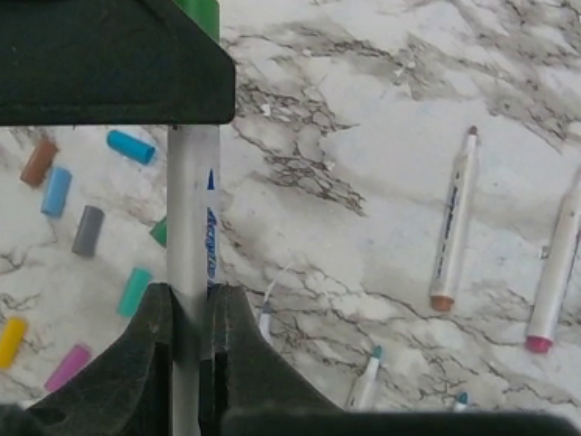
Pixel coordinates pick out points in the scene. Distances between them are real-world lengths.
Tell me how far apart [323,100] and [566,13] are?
161mm

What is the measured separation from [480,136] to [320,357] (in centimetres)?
16.4

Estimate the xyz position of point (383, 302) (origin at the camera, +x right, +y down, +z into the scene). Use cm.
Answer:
(5.3, 4.9, 35.9)

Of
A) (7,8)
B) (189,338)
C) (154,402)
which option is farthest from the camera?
(189,338)

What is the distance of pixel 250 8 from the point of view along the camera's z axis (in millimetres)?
415

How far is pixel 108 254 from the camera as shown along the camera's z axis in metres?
0.374

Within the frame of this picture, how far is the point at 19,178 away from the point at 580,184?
34.1cm

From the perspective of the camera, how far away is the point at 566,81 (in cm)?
38.9

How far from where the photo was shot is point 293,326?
35.8 cm

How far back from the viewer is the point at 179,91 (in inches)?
4.49

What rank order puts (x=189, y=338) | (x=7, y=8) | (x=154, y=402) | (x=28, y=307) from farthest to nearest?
1. (x=28, y=307)
2. (x=189, y=338)
3. (x=7, y=8)
4. (x=154, y=402)

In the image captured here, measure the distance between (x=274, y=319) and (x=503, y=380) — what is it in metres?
0.129

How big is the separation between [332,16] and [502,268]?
0.192m

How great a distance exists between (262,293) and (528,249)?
15.4 cm

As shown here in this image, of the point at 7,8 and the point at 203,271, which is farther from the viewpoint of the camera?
the point at 203,271

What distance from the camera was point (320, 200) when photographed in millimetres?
377

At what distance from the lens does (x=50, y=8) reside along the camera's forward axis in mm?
105

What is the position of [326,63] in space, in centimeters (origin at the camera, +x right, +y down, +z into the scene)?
(2.2, -10.0, 40.1)

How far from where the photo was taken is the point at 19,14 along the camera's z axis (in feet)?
0.339

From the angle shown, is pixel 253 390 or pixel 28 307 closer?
pixel 253 390

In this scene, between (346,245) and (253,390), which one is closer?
(253,390)

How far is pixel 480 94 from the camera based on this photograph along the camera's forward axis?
0.390 m

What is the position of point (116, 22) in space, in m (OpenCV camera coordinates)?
(-0.032, -0.035, 0.109)
